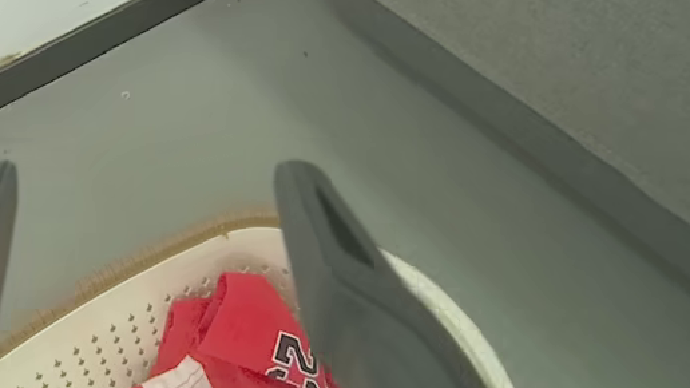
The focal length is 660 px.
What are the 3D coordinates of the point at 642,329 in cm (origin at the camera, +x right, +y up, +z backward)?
(20.1, -9.1, -54.2)

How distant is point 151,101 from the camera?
1.912ft

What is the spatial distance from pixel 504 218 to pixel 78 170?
0.347 metres

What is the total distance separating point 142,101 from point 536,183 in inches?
13.34

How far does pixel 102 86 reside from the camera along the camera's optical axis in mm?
583

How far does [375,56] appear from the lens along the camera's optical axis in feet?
2.122

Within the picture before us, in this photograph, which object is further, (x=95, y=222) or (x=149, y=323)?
(x=95, y=222)

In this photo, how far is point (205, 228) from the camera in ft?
1.154

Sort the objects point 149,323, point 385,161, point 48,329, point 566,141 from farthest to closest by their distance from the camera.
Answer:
point 385,161, point 566,141, point 149,323, point 48,329

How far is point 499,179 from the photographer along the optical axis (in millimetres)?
592

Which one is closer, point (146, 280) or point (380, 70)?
point (146, 280)

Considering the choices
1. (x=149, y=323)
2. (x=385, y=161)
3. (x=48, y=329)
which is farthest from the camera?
(x=385, y=161)

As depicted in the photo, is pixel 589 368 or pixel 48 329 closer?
pixel 48 329

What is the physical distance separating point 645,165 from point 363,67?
0.263m

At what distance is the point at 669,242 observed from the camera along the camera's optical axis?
50.7 centimetres

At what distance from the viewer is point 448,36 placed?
502mm

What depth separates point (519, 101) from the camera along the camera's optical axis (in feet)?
1.672

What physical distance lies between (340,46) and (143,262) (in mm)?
374

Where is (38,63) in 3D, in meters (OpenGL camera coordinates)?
(-0.274, 0.114, -0.550)

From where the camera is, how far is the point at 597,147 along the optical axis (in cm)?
46.9

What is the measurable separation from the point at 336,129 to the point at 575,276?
0.684ft

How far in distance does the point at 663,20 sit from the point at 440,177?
233 mm

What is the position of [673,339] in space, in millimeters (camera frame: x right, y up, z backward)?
(220, -97, -542)
